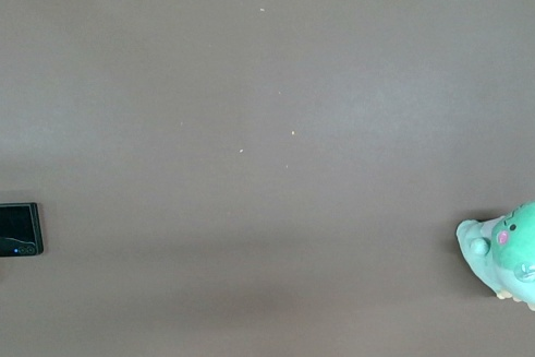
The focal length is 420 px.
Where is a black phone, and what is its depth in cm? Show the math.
Position in the image: (14, 222)
Edge pixels: (10, 203), (18, 255)
Size in the image = sqrt((18 - 10)**2 + (255 - 203)**2) = 53 px
True size ~ 8.4 cm
Depth = focal length * true size / size in the image = 420 * 8.4 / 53 = 66.6 cm
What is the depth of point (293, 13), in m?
0.600
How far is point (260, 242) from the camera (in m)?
0.664
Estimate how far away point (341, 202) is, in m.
0.649
